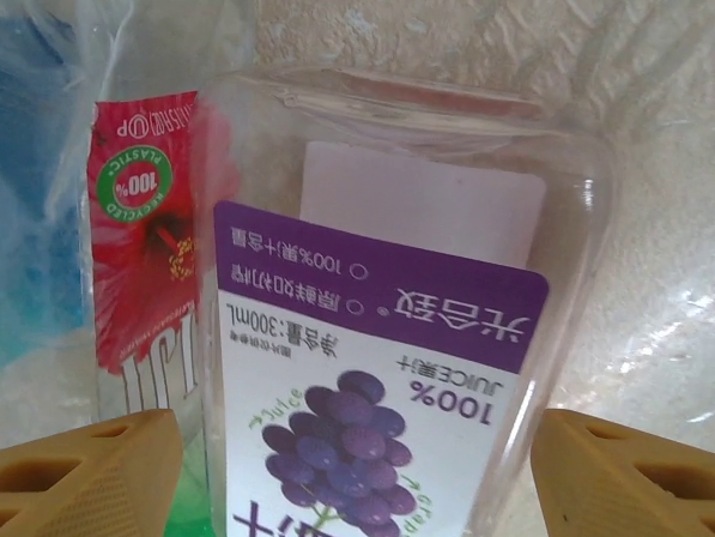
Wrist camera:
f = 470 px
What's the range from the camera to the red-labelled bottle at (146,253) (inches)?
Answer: Somewhere near 3.2 inches.
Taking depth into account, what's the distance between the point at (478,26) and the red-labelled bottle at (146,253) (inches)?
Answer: 2.9 inches or so.
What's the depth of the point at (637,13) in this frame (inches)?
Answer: Around 3.2 inches.
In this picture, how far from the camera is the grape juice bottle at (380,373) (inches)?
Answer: 3.1 inches.
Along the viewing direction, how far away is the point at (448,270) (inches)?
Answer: It's roughly 2.7 inches from the lens.
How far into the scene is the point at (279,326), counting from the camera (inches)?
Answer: It's 3.1 inches away.
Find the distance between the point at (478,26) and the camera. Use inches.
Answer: Approximately 3.5 inches.
